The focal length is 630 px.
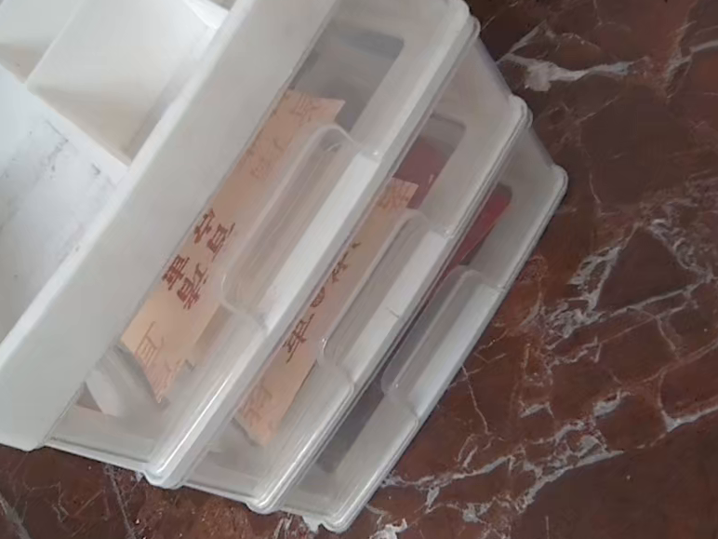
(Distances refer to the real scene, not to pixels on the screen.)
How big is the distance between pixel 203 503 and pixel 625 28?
397 mm

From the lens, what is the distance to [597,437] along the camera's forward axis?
31.2 centimetres

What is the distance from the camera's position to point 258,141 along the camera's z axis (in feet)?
0.738

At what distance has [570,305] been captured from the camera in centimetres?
34.4

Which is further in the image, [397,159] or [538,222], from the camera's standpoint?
[538,222]

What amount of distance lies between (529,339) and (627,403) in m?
0.058

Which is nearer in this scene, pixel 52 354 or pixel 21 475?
pixel 52 354

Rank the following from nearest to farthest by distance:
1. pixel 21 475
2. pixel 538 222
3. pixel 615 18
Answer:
pixel 538 222 < pixel 615 18 < pixel 21 475

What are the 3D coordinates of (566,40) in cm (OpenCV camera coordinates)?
(13.4, -13.9, 41.4)

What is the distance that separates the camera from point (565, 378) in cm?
33.1

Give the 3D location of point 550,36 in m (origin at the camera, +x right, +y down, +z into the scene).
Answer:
(0.126, -0.145, 0.422)

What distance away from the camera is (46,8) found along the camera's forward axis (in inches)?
10.95

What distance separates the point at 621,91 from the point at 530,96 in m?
0.056

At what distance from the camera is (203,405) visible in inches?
9.70

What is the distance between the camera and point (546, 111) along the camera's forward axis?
40.0 centimetres

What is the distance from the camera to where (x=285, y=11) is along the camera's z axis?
0.682 feet

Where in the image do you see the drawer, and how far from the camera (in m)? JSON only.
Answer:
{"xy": [298, 231], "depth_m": 0.248}

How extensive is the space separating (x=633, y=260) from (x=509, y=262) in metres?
0.064
